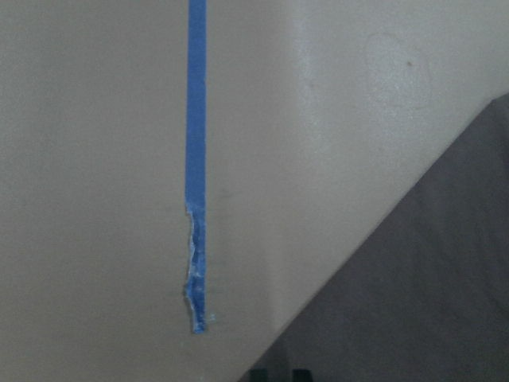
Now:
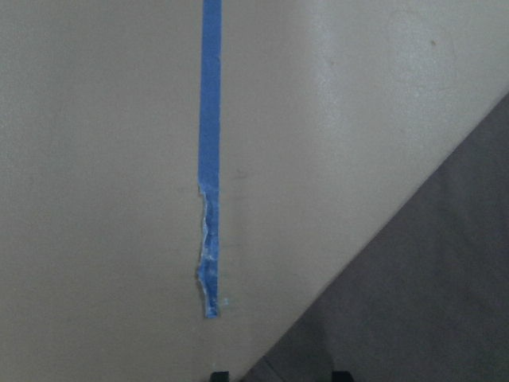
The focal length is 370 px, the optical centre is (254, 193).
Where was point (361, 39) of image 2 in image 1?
[341, 61]
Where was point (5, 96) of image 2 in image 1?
out of view
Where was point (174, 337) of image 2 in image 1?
[163, 352]
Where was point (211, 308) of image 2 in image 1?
[198, 324]
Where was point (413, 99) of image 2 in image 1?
[390, 118]
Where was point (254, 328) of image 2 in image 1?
[240, 342]
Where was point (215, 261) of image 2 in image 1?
[202, 278]
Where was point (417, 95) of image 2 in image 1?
[394, 114]
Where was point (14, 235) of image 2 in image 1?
[7, 256]
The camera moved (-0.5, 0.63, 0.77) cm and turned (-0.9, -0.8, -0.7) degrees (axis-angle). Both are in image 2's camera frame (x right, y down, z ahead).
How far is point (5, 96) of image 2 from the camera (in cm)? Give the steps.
Same point in image 1: out of view, so can't triangulate
Estimated depth ≈ 17.8 cm
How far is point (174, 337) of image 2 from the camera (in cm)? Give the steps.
Same point in image 1: (163, 352)
Lens distortion: small
With the camera's turn undone = (163, 352) rotated by (0.9, 0.8, 0.7) degrees = (167, 344)
Parallax in x = 167 - 174 = -7 px, too small to triangulate
Estimated depth ≈ 15.8 cm
